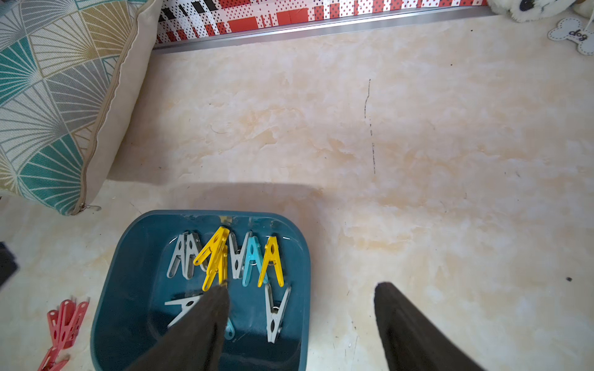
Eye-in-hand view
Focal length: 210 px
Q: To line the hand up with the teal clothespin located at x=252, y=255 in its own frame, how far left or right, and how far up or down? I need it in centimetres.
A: To line the gripper up with the teal clothespin located at x=252, y=255 in its own frame, it should move 5.9 cm to the left and 10.9 cm down.
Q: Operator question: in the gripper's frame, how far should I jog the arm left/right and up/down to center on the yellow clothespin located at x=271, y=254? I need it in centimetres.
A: The sideways and vertical offset from the gripper's axis to the yellow clothespin located at x=271, y=254 is 3.4 cm to the left and 10.2 cm down.
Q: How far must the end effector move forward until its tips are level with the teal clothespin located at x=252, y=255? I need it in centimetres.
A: The along-axis distance from the fingertips to the teal clothespin located at x=252, y=255 works out to 13.7 cm.
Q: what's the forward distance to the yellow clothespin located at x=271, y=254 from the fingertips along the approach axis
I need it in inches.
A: Along the tool axis, the yellow clothespin located at x=271, y=254 sits beyond the tool tip by 5.2 in.
